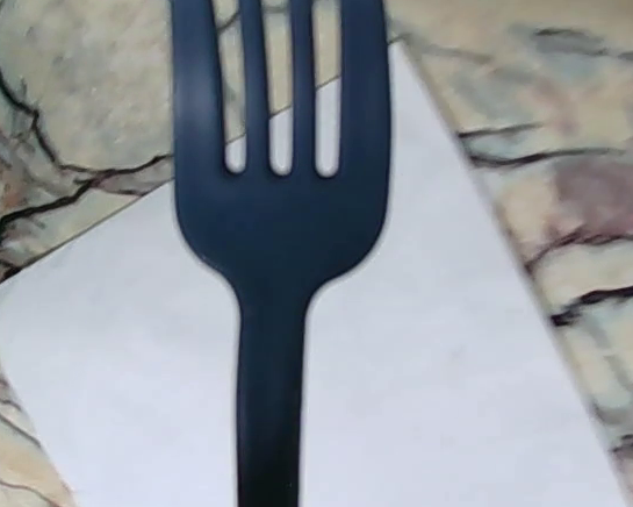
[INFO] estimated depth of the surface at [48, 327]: 29.9 centimeters
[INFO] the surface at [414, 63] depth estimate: 25.0 centimeters
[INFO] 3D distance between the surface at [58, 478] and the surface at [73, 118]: 15.1 centimeters
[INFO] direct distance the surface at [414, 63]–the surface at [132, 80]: 10.6 centimeters
